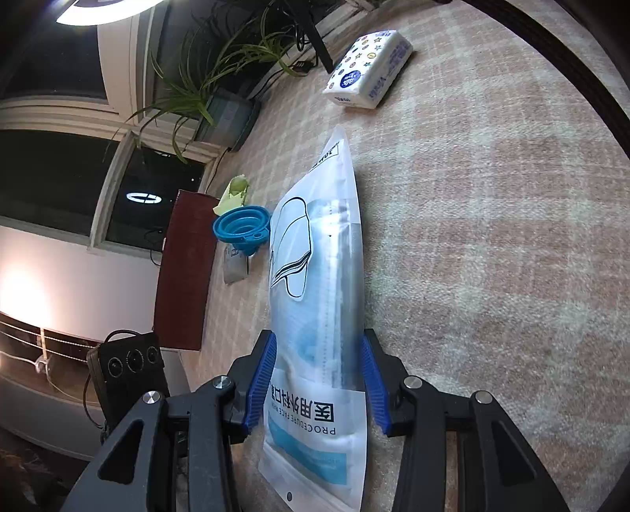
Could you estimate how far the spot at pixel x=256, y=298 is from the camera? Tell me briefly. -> Measured from the camera, the spot at pixel x=256, y=298 is 9.6 inches away.
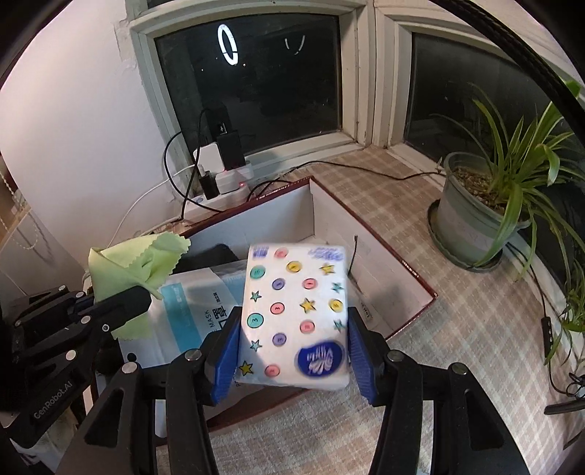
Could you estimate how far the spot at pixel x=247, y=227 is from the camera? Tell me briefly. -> Measured from the camera, the spot at pixel x=247, y=227 is 10.0 inches away.
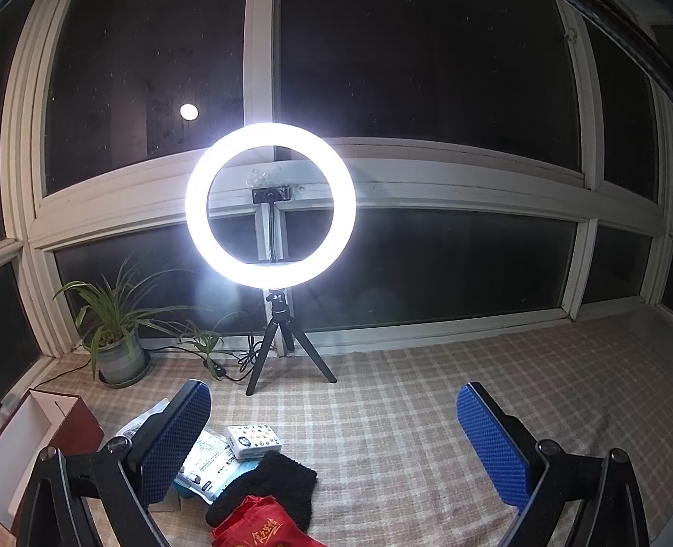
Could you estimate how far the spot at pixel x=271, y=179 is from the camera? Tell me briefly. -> Measured from the camera, the spot at pixel x=271, y=179 is 19.9 inches away.
